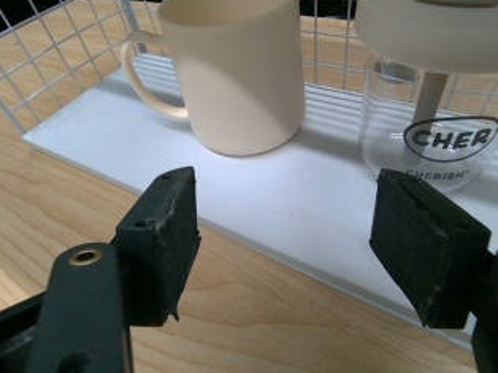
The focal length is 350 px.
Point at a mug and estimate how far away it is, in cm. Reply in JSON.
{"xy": [235, 67], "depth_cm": 18.9}
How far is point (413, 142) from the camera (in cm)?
16.3
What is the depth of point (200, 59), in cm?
18.9
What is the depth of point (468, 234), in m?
0.070
